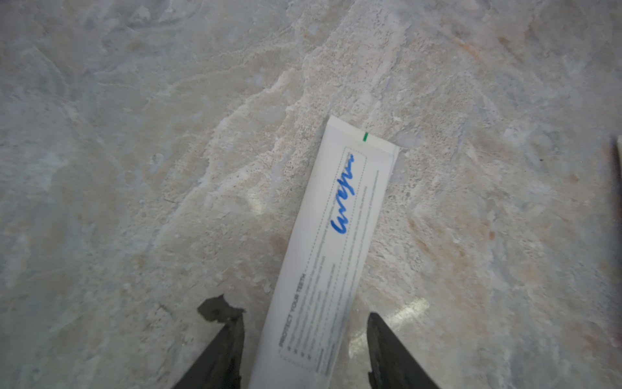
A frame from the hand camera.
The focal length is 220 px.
Prompt: Need to know the nearer one: pixel (500, 152) or the white toothpaste tube near (336, 236).
Response: the white toothpaste tube near (336, 236)

Prompt: In terms of distance from the camera, by what margin does pixel (202, 47) exceed pixel (103, 258)?
Response: 4.0cm

Prompt: What's the camera depth reading for pixel (427, 139)?
Response: 14.8cm

Prompt: How much is the distance from pixel (103, 258) to the white toothpaste tube near (336, 236)?
Response: 11.3cm

Prompt: From the viewpoint of this shot, is pixel (221, 314) under 25cm away? (yes/no)
Response: yes

